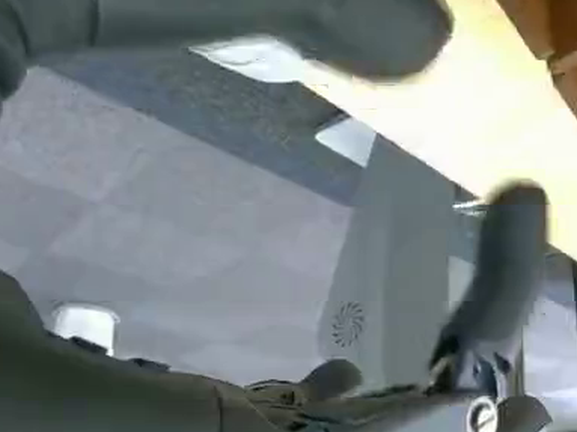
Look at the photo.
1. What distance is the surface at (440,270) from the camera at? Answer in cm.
about 133.2 cm
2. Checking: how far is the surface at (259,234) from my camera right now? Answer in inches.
about 82.6 in
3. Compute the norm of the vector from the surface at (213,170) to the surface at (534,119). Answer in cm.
about 153.3 cm
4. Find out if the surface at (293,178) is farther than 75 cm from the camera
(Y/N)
Y
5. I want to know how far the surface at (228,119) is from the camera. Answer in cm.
about 157.3 cm
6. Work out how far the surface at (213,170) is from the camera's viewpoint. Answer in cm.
about 178.9 cm
